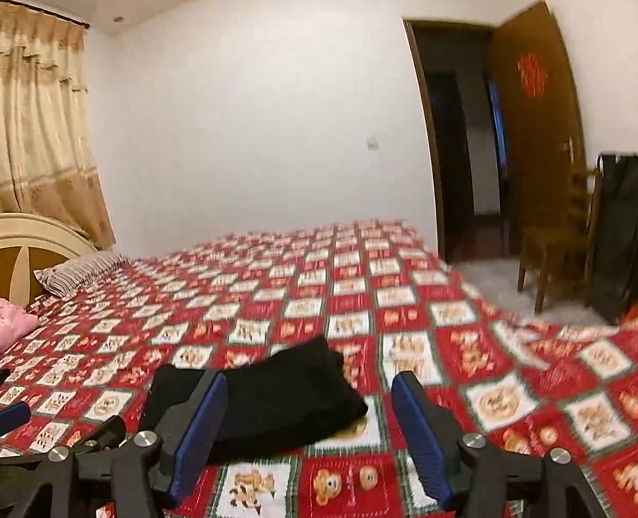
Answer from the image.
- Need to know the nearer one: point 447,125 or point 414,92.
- Point 414,92 is closer.
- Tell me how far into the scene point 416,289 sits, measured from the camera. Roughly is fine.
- Maybe 0.7 metres.
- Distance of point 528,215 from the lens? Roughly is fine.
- Roughly 2.2 metres from the viewpoint.
